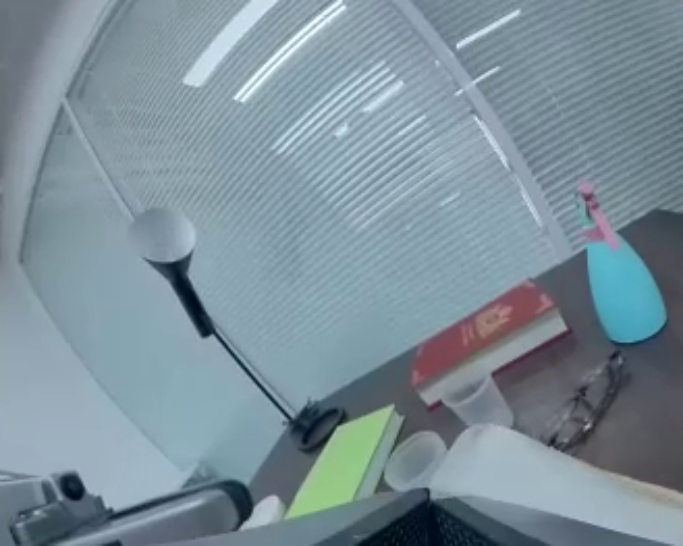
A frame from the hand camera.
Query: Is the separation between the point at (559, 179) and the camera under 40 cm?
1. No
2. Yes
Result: 1
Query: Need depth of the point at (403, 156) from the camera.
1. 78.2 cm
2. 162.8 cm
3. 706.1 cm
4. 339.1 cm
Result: 1
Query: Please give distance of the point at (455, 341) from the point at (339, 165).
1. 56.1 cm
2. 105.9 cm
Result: 1
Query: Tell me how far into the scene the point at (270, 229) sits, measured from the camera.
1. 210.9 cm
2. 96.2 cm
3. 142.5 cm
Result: 2
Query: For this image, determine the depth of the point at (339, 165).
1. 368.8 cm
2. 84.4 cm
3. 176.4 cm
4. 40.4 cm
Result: 2
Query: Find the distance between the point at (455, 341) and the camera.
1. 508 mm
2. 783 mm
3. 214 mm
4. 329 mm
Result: 1
